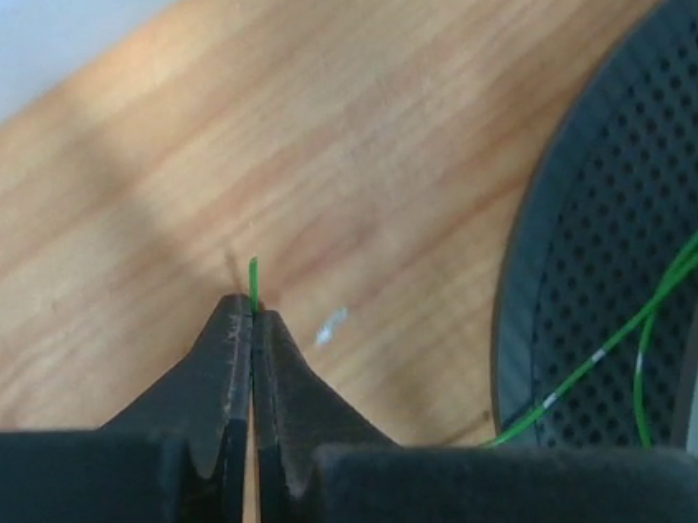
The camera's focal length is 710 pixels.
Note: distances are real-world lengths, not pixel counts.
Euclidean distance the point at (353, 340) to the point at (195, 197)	4.6 cm
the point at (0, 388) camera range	14.5 cm
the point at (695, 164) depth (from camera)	16.4 cm
